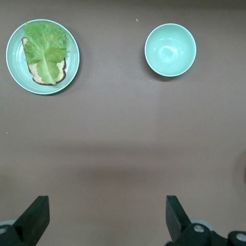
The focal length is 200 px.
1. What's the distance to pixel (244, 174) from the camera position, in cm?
60.4
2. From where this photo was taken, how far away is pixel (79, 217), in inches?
23.7
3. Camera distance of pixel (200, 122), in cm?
58.8
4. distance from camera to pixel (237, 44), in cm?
57.2
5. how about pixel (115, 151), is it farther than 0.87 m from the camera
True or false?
False.
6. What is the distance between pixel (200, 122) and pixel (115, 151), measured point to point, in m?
0.265
